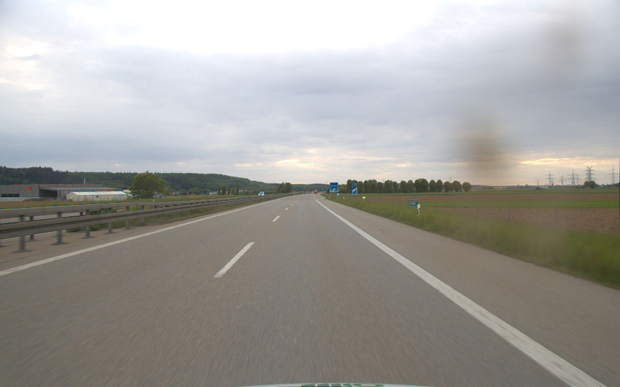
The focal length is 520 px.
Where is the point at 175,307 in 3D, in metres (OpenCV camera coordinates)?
(-1.83, 1.46, 6.82)

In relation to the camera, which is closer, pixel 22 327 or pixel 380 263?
pixel 22 327

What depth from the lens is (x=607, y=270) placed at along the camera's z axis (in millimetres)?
9832

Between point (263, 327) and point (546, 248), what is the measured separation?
351 inches

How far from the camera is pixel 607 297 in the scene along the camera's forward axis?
7.82m

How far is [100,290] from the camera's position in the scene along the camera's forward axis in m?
7.88

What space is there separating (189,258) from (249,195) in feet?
182

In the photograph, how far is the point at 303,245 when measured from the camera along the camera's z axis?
14.9 meters

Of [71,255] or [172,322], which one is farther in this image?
[71,255]

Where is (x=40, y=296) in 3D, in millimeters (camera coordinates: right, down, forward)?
(-3880, 1430, 7379)

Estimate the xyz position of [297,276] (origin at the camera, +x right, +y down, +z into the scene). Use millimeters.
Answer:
(-305, 1458, 9224)

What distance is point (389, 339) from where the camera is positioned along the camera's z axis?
5.41 meters

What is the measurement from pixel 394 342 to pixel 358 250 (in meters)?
8.25

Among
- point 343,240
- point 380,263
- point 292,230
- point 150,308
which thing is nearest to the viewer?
point 150,308

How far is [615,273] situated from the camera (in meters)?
9.52

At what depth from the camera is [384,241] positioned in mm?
16286

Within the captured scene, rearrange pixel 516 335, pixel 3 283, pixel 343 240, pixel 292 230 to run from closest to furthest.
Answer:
pixel 516 335 < pixel 3 283 < pixel 343 240 < pixel 292 230

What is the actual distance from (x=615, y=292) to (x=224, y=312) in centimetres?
588

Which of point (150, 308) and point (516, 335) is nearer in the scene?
point (516, 335)

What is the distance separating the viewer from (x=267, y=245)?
14538 mm

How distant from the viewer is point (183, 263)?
10.7 meters

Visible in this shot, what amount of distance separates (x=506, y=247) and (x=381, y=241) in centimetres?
386

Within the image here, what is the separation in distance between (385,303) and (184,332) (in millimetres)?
2844
